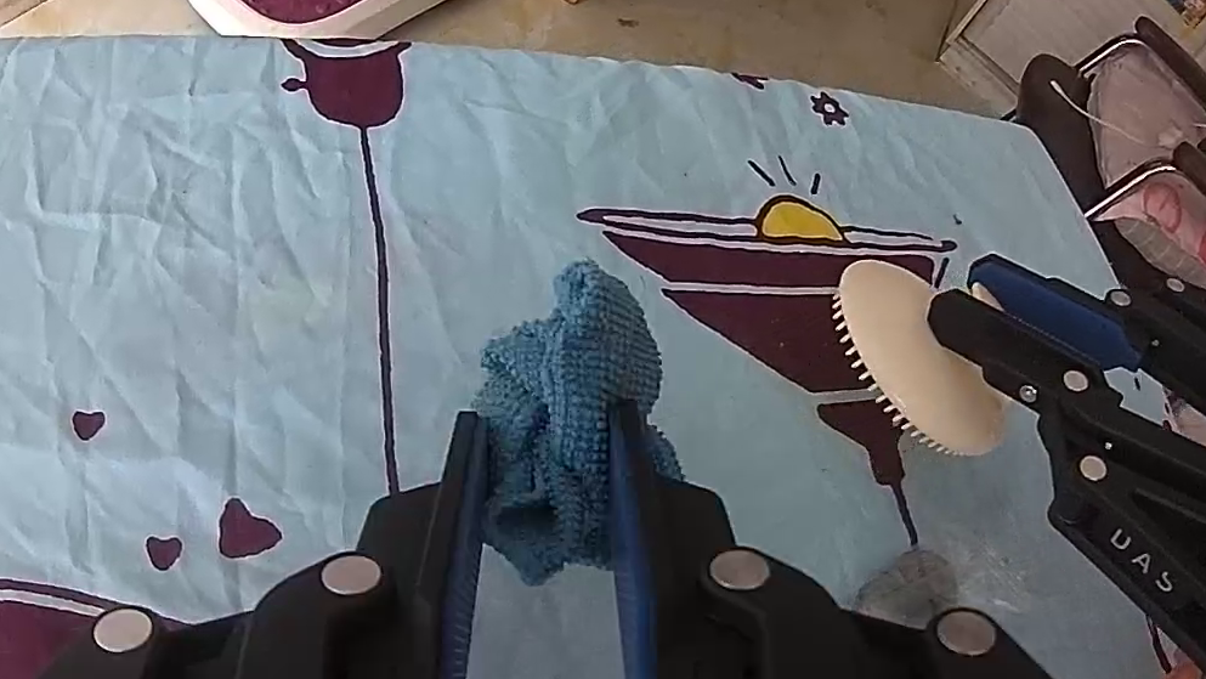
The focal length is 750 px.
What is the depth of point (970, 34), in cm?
192.2
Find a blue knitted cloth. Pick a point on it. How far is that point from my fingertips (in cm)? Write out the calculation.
Where the fingertips would meet: pixel (543, 443), depth ≈ 13.1 cm
Blue knitted cloth: pixel (556, 375), depth ≈ 11.8 cm
Ahead = object depth − fingertip depth = 11.8 − 13.1 = -1.3 cm
Right of the fingertips ≈ 0.2 cm
Down from the fingertips ≈ -1.5 cm
Distance = √(ahead² + right² + down²) = √((-1.3)² + 0.2² + (-1.5)²) = 2.0 cm
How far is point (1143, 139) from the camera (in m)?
1.05
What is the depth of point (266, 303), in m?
0.18
